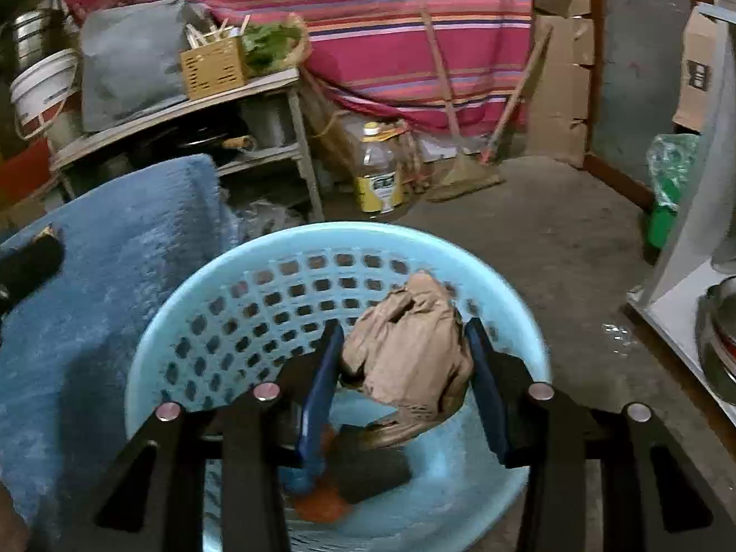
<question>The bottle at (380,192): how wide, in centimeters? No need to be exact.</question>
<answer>About 13 centimeters</answer>
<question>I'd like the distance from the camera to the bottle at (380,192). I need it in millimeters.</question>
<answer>About 1103 millimeters</answer>
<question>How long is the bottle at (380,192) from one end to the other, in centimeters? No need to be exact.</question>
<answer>About 30 centimeters</answer>
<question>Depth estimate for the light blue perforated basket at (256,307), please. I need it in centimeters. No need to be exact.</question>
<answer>About 27 centimeters</answer>
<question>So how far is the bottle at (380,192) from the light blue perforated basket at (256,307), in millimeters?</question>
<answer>About 860 millimeters</answer>
